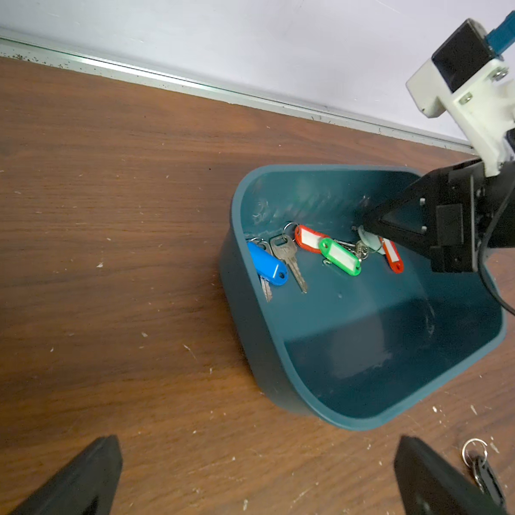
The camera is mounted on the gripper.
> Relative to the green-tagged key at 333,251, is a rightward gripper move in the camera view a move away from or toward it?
toward
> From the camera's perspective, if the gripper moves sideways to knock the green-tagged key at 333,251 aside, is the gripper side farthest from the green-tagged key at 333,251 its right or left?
left
